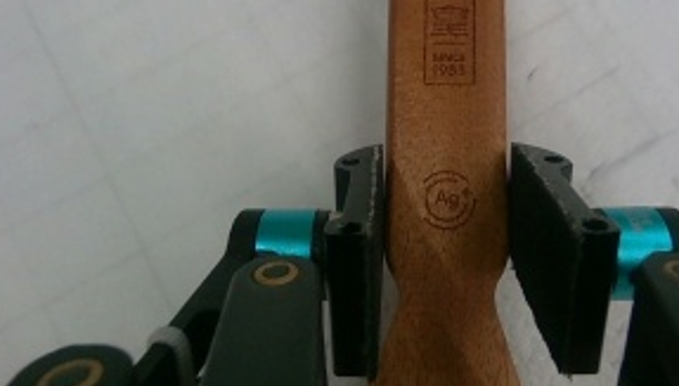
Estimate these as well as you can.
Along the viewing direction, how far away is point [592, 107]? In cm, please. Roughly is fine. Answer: 12 cm
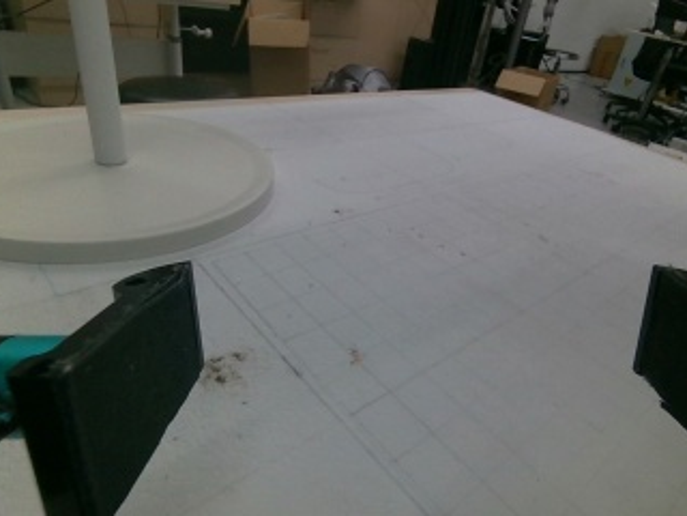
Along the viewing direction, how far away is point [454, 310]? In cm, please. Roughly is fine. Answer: 24 cm
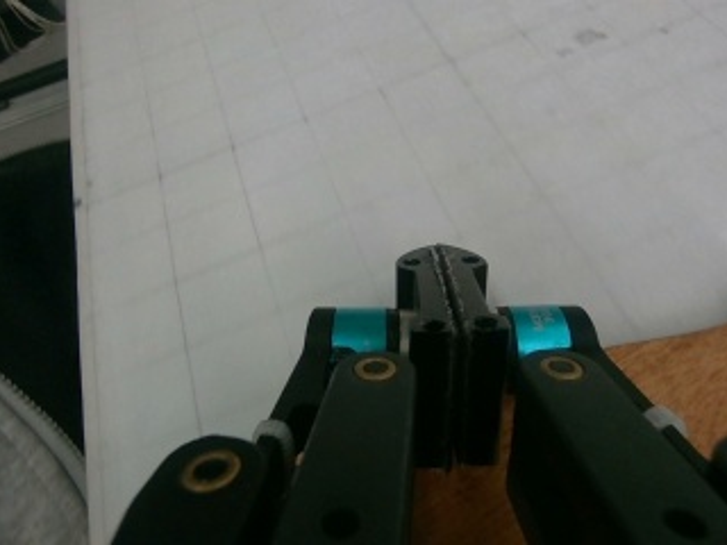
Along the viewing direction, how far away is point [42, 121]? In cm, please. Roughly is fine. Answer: 124 cm
